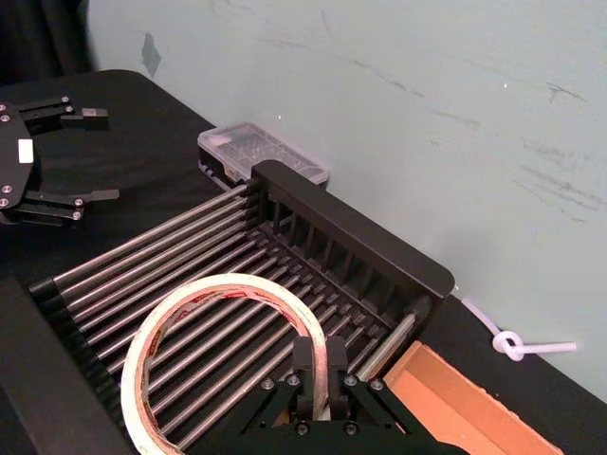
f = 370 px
**What's the spatial distance between the surface at (139, 187) and the surface at (559, 80) in inches? No need to be exact. Format: JSON**
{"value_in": 17}

**What's the spatial distance between the surface at (578, 344) and the surface at (99, 284) in inches? No need to be exact. Format: JSON**
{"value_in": 16}

**What's the spatial distance between the surface at (553, 380) and the surface at (72, 38) in inches? No need to be exact. Format: JSON**
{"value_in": 40}

**If I'm looking through this camera, how far away is the surface at (284, 225) in inches? No need to be exact. Format: JSON**
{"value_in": 16}

